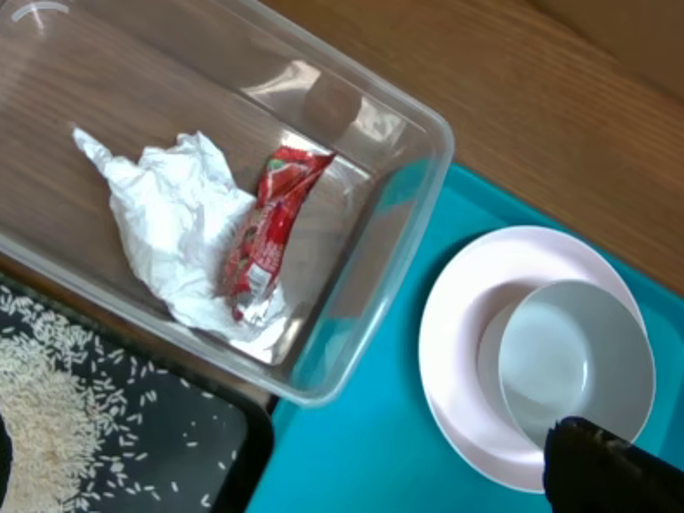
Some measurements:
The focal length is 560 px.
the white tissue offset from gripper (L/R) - Left by 62 mm
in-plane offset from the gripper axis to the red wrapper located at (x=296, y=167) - Right by 10 mm and down by 54 mm
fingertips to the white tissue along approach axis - 250 mm
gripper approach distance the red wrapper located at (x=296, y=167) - 304 mm
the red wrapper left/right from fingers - Right by 10 mm
